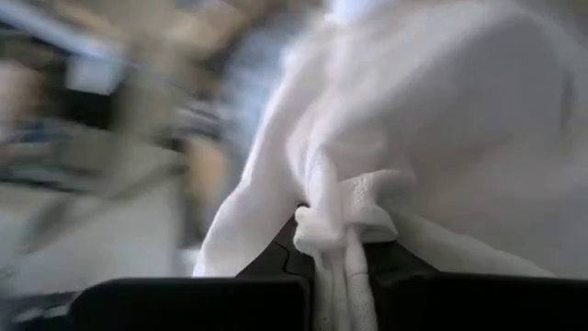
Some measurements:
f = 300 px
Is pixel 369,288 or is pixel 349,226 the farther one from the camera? pixel 349,226
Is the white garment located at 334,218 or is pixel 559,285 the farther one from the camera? the white garment located at 334,218
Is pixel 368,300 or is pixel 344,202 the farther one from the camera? pixel 344,202
